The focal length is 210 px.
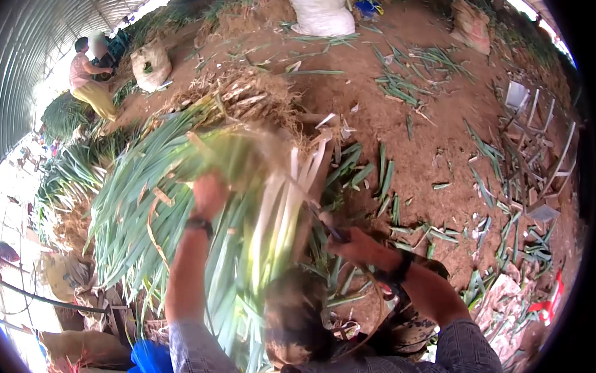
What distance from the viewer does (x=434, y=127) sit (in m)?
0.99

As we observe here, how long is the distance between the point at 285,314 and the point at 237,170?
46.0cm

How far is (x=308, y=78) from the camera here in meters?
1.26

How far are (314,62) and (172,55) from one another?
230.4 centimetres

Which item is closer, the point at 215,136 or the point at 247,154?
the point at 215,136

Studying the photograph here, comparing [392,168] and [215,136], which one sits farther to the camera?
[392,168]

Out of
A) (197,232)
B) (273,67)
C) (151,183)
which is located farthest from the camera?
(273,67)

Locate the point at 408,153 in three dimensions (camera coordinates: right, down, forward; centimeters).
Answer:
(57.6, -15.9, 95.4)

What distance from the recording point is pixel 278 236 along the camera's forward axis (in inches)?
22.70

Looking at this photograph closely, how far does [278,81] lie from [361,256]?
0.78 meters

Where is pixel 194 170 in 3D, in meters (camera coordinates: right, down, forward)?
(-0.312, -0.046, 0.565)

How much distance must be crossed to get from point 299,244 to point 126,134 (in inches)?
83.75

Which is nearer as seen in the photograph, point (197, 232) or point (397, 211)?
point (197, 232)

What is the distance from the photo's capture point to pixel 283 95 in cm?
77.5

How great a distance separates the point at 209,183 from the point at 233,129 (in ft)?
0.83

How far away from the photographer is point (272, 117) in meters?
0.75

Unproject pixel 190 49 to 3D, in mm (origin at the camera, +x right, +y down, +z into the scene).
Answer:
(-1483, -1927, 2154)

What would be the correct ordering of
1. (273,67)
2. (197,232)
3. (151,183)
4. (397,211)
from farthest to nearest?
(273,67), (397,211), (151,183), (197,232)

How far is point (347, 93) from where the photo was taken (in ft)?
3.90

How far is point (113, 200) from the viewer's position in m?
0.45

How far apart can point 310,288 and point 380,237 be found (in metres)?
0.53

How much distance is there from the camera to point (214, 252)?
54.3 cm

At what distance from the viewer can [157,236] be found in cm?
48.4
